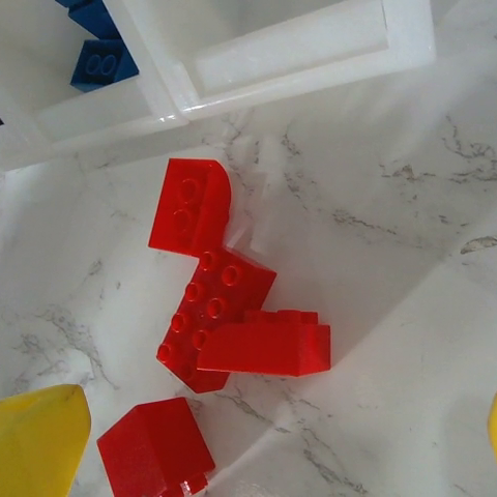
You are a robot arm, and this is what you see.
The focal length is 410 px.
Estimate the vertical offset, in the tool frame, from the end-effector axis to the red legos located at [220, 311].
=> Go 0.028 meters down.
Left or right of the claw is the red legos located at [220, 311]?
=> The red legos located at [220, 311]? left.
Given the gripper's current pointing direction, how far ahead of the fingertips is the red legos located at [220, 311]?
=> The red legos located at [220, 311]: 0.084 meters.
